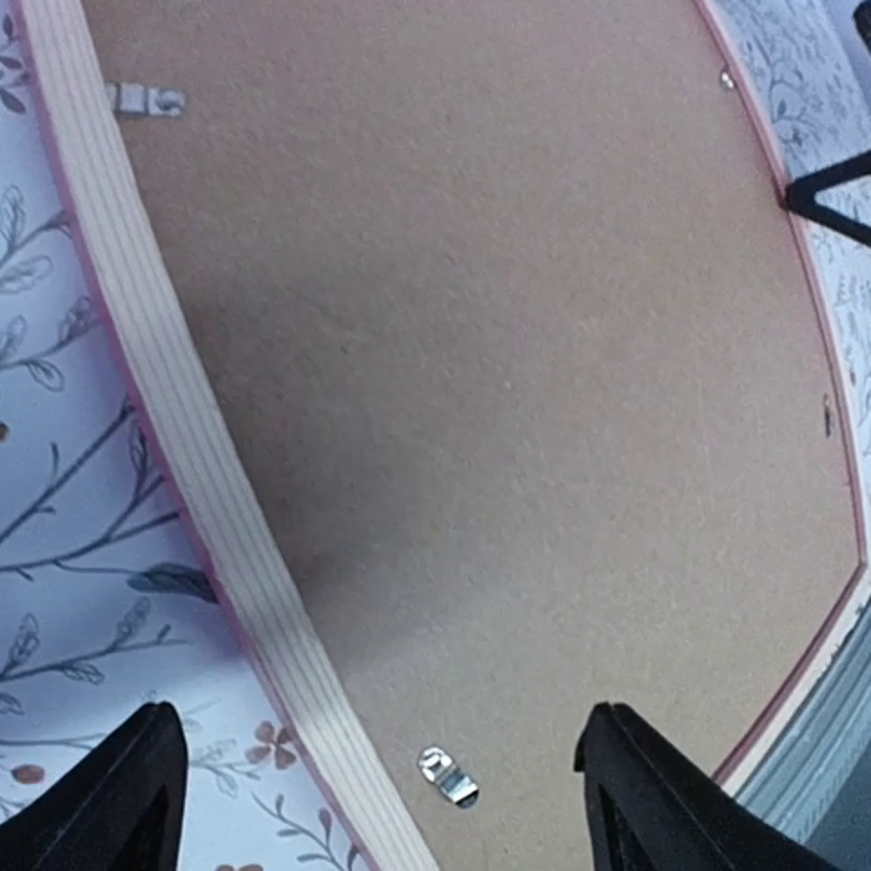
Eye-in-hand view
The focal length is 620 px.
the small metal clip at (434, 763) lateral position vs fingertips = Right 14 millimeters.
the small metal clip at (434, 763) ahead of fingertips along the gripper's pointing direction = 37 millimeters.
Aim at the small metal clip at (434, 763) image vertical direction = Down.
